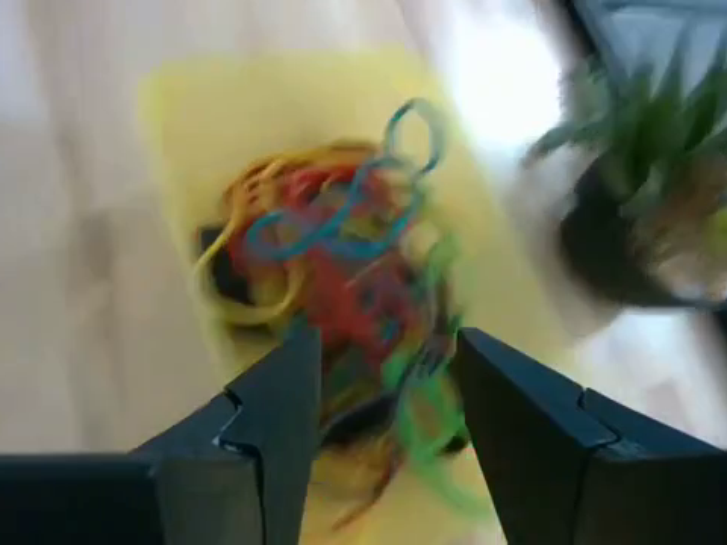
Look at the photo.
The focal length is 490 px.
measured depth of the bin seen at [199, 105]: 25 cm
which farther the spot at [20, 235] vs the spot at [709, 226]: The spot at [709, 226]
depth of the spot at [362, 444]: 19 cm
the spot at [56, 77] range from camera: 23 cm
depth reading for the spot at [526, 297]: 28 cm
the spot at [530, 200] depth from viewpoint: 31 cm
